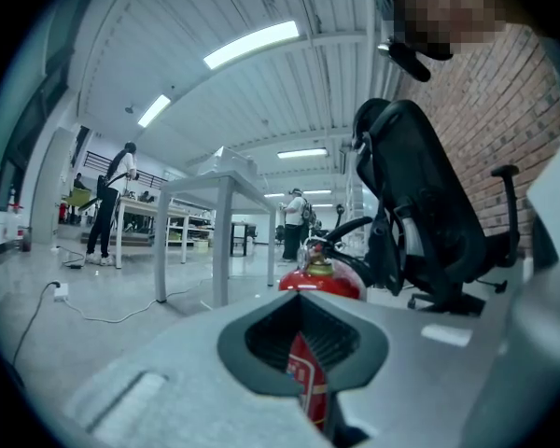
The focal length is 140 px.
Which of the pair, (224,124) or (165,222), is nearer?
(165,222)

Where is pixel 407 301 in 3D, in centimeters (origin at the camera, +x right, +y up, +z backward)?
(86.1, -54.6, -66.8)

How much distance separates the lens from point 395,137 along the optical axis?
1.069ft

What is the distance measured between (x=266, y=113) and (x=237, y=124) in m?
0.739

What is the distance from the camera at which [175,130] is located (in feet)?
8.723

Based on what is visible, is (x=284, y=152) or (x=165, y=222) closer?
(x=165, y=222)

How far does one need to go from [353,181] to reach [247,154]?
291.1cm

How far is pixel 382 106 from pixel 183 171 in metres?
6.060

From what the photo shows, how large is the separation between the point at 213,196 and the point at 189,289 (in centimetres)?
75.8

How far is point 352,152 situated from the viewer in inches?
111.04

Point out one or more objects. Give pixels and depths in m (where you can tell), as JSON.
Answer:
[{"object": "white table", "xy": [222, 185], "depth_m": 0.617}, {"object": "black office chair", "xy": [427, 209]}]

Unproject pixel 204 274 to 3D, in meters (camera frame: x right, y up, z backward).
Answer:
(-0.845, -0.566, -1.442)

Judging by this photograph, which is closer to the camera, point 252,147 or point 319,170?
point 252,147

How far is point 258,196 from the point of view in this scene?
0.912m

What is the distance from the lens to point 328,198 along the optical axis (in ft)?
15.590

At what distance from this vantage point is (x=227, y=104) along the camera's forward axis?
211.0cm

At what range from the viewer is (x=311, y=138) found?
2754 mm

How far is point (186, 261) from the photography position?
1985mm
